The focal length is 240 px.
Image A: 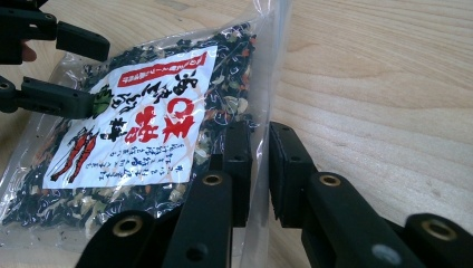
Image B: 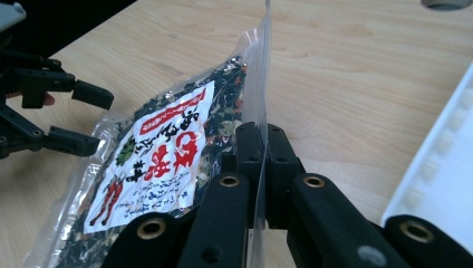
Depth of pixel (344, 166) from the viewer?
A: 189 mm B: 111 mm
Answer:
A
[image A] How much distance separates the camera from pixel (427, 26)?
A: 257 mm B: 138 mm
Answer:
B
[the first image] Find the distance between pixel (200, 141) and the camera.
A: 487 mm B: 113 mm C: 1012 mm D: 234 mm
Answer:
B
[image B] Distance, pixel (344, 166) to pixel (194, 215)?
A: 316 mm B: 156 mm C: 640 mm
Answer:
B
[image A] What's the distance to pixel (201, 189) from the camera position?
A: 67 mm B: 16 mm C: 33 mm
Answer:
A
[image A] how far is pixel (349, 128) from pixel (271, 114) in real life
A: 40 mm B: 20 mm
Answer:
A
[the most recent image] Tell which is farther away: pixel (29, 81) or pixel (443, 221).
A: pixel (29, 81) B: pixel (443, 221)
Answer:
A
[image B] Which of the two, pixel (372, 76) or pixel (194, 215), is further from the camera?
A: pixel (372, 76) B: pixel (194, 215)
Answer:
A
